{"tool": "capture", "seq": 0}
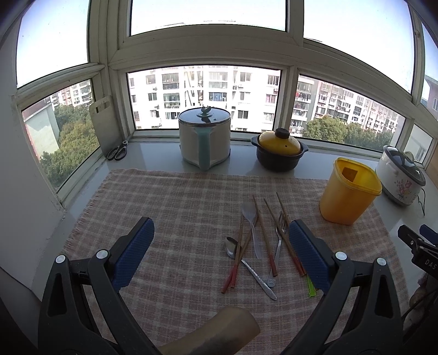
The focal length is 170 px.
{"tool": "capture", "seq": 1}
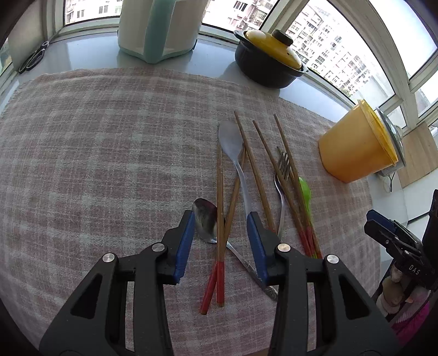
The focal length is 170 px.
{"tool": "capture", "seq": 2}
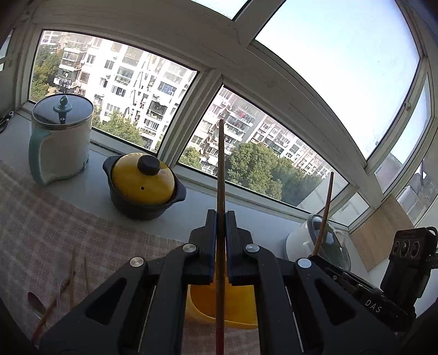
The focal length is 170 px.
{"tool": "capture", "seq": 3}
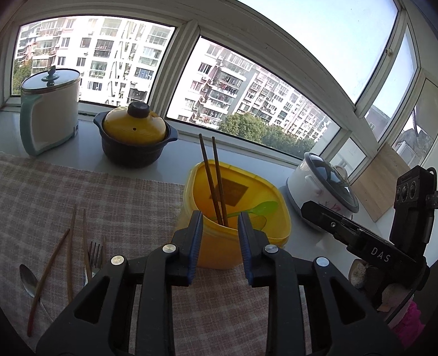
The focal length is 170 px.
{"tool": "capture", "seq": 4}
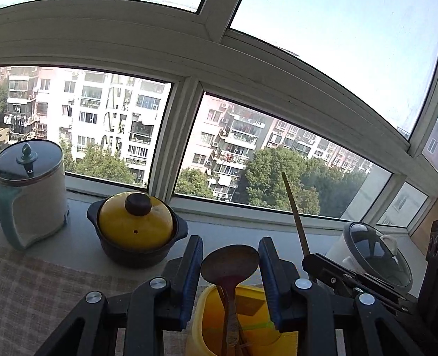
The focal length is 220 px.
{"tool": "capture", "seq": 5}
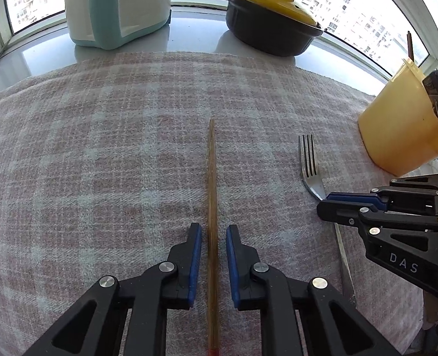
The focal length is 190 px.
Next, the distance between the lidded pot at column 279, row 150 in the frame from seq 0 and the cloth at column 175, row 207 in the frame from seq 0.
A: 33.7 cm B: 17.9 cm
A
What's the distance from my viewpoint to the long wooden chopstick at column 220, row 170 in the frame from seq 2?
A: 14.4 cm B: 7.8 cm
A
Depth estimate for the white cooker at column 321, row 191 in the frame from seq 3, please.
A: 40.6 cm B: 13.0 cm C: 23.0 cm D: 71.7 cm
A
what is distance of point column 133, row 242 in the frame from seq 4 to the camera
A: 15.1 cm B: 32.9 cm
B
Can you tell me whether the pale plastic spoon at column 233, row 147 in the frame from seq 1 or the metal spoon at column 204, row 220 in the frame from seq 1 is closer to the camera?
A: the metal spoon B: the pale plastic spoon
A
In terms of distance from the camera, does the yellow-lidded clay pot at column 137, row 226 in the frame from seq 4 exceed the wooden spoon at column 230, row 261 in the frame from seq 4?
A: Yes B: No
A
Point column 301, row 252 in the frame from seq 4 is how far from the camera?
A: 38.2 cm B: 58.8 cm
B
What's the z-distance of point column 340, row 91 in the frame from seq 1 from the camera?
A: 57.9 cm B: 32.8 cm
A
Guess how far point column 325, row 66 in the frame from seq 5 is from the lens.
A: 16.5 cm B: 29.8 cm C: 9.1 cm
B
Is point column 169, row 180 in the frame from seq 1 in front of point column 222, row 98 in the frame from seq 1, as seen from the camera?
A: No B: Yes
B
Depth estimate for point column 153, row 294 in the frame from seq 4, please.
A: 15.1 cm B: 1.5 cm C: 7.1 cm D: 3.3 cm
C
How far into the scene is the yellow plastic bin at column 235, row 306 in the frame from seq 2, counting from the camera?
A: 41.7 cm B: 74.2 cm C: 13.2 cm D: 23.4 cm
D
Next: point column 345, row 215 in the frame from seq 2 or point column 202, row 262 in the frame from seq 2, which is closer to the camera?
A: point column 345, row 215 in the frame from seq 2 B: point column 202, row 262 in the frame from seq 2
B
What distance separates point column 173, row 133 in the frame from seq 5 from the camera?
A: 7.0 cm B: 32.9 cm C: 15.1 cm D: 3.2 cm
C
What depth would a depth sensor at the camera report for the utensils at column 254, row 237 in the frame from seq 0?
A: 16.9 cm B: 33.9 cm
B
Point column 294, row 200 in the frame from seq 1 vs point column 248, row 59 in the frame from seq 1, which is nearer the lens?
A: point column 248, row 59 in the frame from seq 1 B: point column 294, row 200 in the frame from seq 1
B
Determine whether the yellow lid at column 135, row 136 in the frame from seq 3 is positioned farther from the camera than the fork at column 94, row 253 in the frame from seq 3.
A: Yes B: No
A
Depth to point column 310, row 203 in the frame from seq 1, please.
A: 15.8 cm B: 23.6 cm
B
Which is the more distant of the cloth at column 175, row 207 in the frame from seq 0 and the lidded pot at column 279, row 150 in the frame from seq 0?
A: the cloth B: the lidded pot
B
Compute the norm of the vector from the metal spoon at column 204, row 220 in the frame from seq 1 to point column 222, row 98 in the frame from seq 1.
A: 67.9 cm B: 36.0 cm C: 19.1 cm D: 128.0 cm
C
